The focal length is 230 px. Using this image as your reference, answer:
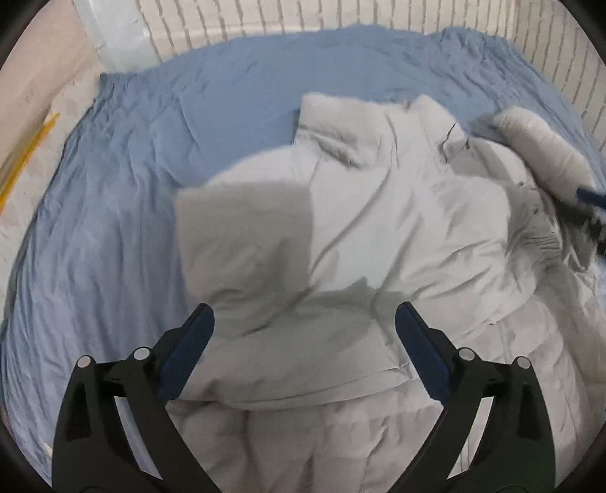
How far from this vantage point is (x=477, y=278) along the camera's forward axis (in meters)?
0.174

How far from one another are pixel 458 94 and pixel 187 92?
0.666 m

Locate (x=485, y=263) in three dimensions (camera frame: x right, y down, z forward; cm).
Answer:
(17.8, 1.9, 17.9)

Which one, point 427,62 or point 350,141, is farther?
point 427,62

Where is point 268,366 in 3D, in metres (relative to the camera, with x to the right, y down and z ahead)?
(-0.026, 0.089, 0.154)

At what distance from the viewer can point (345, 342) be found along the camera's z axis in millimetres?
162

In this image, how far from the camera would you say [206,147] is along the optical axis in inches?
13.05

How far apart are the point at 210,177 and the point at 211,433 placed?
0.301 meters

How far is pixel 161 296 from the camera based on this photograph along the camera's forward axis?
23.0cm

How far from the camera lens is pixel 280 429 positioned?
132 millimetres

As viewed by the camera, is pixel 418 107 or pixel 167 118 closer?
pixel 418 107

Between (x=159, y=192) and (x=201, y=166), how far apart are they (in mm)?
77

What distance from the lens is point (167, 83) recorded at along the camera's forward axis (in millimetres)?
542

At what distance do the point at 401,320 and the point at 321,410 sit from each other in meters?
0.096

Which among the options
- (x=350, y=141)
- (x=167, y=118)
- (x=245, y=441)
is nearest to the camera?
(x=245, y=441)

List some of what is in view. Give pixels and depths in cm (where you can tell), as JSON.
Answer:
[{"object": "white slatted wall", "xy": [341, 14]}, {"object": "blue bedsheet", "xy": [113, 227], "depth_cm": 28.4}, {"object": "pale grey padded jacket", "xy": [378, 227]}]

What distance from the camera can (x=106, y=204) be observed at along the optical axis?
1.022 ft

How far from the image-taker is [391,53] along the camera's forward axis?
48.6cm
